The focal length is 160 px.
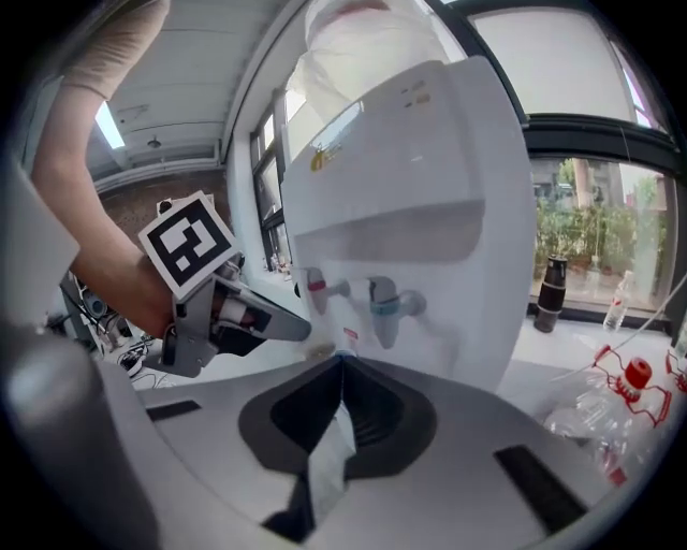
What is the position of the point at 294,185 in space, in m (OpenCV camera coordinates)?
(-0.074, -0.132, 0.207)

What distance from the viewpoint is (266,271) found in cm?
230.5

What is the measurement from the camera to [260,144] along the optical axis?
1.846 meters

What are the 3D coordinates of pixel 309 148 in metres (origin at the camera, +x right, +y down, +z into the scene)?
(-0.043, -0.153, 0.160)

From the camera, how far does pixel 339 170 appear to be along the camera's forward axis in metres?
0.131

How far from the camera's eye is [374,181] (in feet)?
0.359

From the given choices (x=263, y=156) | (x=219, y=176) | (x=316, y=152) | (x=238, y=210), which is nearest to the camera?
(x=316, y=152)

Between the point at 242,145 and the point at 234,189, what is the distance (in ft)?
2.283

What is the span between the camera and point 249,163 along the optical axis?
192.4 cm

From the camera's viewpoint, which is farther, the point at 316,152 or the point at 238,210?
the point at 238,210

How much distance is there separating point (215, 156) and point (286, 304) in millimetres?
3082

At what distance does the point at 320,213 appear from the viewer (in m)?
0.172

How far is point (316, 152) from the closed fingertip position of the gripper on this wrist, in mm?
199

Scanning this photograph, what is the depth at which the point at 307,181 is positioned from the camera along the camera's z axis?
0.583 feet

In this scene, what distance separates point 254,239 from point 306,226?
2402 millimetres

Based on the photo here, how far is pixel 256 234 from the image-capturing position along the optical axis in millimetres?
2167

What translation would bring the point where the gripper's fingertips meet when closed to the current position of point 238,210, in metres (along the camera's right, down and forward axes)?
(-1.554, -1.043, 1.898)

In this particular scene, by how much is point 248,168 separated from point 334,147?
2761 mm

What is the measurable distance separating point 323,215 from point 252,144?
2.955 m

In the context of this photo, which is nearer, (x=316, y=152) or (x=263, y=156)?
(x=316, y=152)

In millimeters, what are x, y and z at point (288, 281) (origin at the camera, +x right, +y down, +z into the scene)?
(-569, 38, 1535)

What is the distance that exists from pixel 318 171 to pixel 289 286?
1324mm

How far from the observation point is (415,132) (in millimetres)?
74

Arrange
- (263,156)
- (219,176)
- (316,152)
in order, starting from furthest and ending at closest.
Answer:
(219,176)
(263,156)
(316,152)
